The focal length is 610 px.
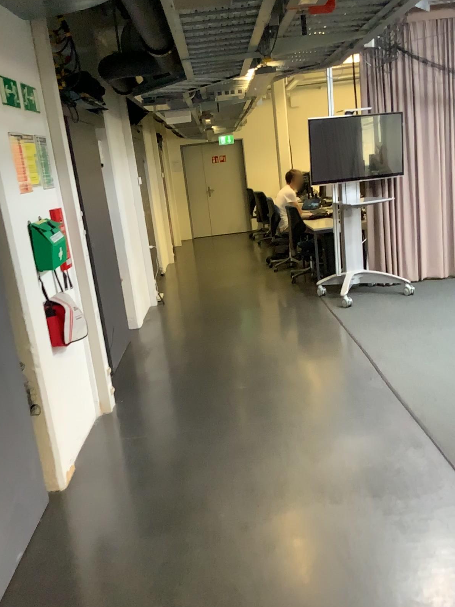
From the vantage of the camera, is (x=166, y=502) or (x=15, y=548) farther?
(x=166, y=502)

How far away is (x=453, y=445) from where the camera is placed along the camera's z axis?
3.16 metres

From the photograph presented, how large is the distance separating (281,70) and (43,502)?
9.64 ft

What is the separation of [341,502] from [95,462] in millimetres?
1455

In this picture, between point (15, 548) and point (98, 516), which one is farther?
point (98, 516)

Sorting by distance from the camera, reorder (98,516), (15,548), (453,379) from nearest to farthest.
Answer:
(15,548)
(98,516)
(453,379)

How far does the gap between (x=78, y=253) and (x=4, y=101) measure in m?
1.01

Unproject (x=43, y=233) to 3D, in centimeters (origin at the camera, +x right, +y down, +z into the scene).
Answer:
(-98, -37, 328)

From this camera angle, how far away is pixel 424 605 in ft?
6.86

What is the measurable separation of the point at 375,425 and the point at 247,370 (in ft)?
4.59

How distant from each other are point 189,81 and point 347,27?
131 centimetres

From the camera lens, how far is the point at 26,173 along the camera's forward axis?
3250mm

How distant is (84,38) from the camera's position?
379 cm

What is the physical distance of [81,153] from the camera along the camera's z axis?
181 inches

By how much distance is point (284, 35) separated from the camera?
289 cm

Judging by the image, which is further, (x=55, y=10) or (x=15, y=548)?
(x=55, y=10)

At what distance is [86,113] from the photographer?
15.6 feet

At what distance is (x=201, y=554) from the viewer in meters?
2.52

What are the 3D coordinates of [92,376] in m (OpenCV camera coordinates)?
(-0.89, 0.48, 4.02)

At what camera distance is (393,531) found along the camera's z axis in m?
2.52

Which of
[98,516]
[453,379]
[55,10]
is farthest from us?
[453,379]

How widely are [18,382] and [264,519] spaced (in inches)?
50.1

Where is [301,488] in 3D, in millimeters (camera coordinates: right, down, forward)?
(362, 903, 2941)
